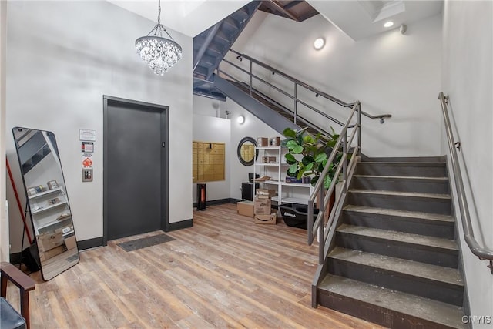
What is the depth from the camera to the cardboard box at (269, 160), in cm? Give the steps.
Opposite edges: (262, 159), (276, 159)
Physical size parallel to the image plane ≈ 36.7 cm
Size in pixels = 276 − 262 = 14 px
Focal length ≈ 240 px
Depth = focal length × physical size / size in pixels = 240 × 36.7 / 14 = 629.1 cm
